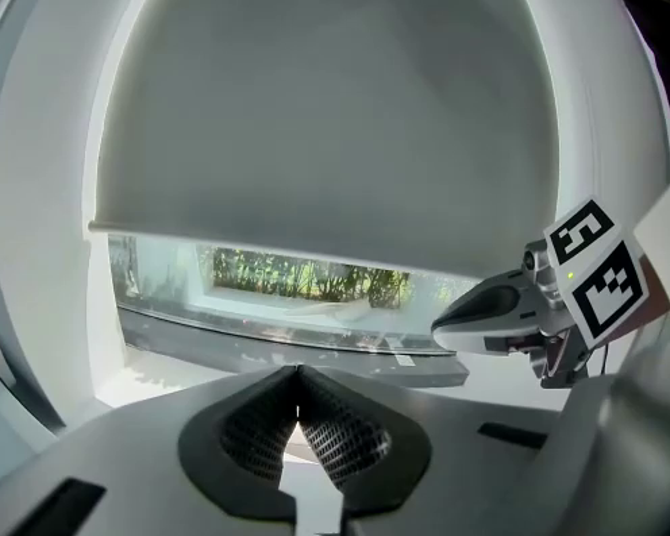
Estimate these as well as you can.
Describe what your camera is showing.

A grey blind covers most of a window with greenery outside, while a dark gripper sits in the foreground and another gripper with black-and-white square markers reaches in from the right.

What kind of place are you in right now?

I'm indoors, facing a window set into a white-walled recess.

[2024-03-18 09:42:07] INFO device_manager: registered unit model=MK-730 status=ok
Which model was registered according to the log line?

The log line gives the registered model as MK-730.

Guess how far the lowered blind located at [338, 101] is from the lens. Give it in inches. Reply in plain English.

About 8.0 in.

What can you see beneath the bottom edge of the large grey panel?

Beneath the panel's bottom edge is a strip of window glass with green plants visible outside.

